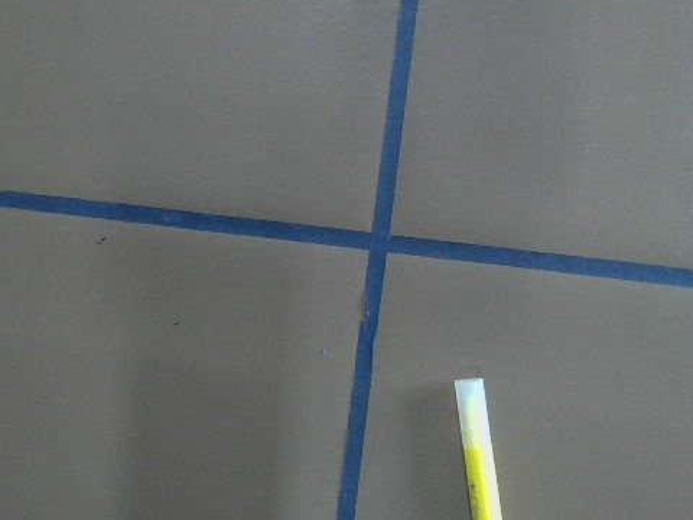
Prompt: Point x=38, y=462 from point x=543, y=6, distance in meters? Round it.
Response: 0.39 metres.

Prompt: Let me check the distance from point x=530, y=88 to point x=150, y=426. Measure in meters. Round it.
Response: 0.29 metres.

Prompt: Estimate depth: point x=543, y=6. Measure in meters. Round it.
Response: 0.38 metres.

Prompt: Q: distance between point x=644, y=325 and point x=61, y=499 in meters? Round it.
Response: 0.34 metres.

